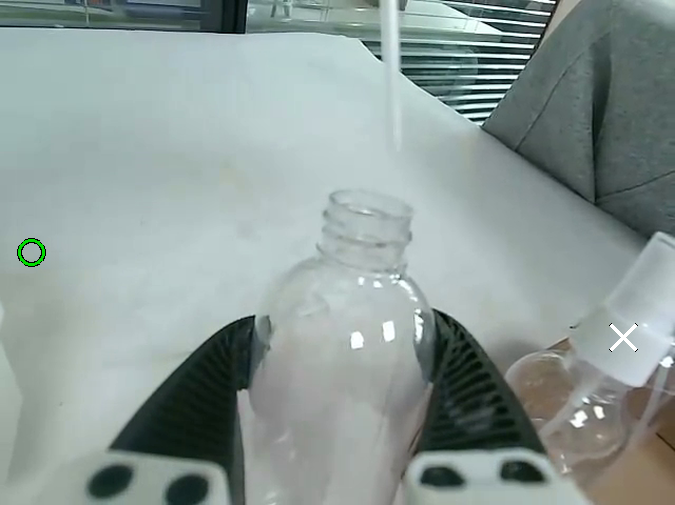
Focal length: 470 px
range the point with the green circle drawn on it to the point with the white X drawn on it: 29.3 centimetres
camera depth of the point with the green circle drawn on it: 27.1 centimetres
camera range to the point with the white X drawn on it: 13.5 centimetres
